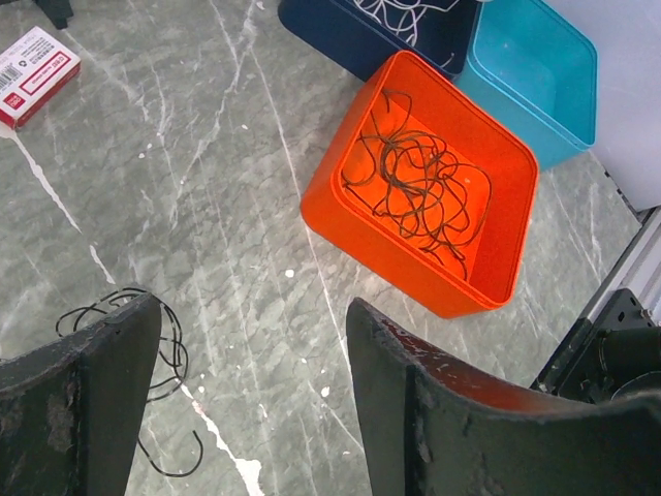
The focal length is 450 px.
Prompt: Up or down: where is the orange tray @ (x=425, y=274) in the image relative to the dark blue bin @ (x=331, y=23)?
[A] down
[B] up
Response: A

Prompt: Tell me: does a rightward step of the gripper take it away from the dark blue bin @ (x=331, y=23)?
[A] Yes
[B] No
Response: B

Prompt: To back the gripper away from the orange tray @ (x=425, y=274) along the image's horizontal axis, should it move left or right?
[A] right
[B] left
Response: B

